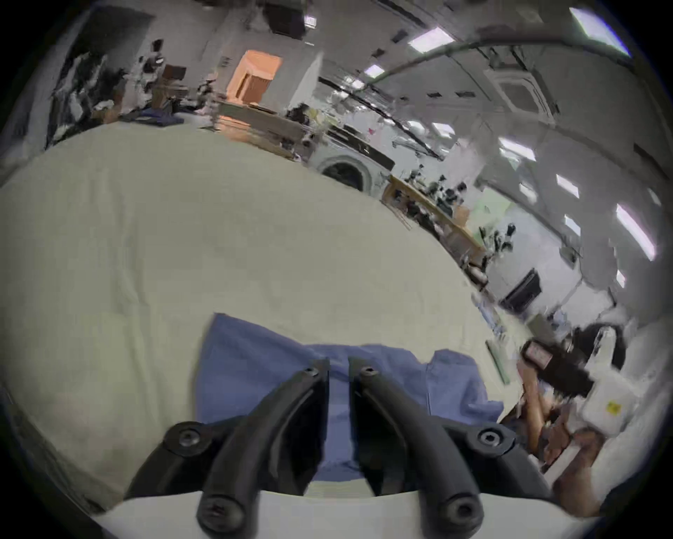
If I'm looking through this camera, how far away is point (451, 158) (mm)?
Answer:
About 5310 mm.
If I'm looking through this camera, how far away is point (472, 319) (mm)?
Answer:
About 571 mm.
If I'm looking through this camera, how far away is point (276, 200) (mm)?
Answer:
About 435 mm.
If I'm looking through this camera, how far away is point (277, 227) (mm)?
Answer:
About 355 mm.
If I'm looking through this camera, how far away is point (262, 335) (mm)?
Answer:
About 186 mm.
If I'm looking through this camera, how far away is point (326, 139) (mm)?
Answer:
About 1176 mm.
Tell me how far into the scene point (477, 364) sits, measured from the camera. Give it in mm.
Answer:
About 379 mm.
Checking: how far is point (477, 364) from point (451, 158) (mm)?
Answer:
About 7231 mm.
